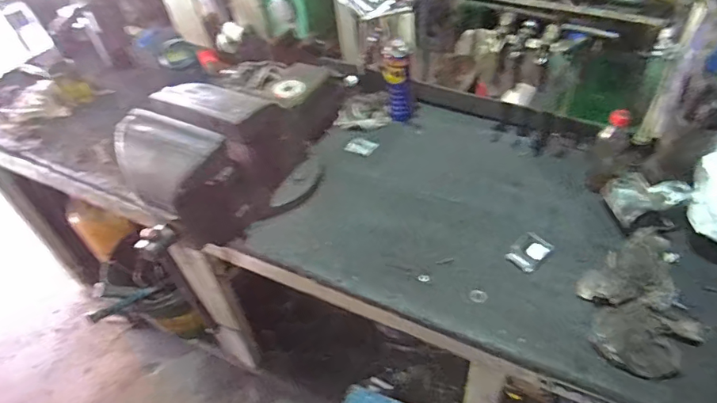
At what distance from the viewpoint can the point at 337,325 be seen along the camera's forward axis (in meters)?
1.419

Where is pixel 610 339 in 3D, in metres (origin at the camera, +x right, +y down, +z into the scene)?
(0.420, 0.229, 0.767)

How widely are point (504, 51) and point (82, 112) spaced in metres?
1.168

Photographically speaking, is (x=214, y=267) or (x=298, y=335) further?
(x=298, y=335)

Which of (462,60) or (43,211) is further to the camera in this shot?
(43,211)

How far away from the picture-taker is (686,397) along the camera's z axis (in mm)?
716

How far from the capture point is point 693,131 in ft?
2.876

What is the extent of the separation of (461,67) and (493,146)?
464 mm

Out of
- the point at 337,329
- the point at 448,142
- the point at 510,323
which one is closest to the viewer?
the point at 510,323

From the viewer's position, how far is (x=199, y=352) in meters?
1.785

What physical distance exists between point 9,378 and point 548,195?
197.1 centimetres

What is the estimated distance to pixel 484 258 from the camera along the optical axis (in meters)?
0.936

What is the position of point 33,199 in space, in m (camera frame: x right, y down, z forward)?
(-1.046, -0.004, 1.657)

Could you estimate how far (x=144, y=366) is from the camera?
1.799m

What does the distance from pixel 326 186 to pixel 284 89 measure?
23.9 centimetres

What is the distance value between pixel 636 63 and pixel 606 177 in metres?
0.341

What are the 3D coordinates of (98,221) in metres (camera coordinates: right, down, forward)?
(-0.815, 0.065, 1.596)

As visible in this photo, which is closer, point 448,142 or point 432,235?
point 432,235

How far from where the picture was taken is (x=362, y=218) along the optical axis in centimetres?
104.5

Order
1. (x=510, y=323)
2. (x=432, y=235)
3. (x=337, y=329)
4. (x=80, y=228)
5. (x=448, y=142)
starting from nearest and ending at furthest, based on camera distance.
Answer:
(x=510, y=323)
(x=432, y=235)
(x=448, y=142)
(x=337, y=329)
(x=80, y=228)

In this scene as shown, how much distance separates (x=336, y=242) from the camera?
3.285ft

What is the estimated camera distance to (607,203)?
963 millimetres

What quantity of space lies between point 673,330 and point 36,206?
72.29 inches
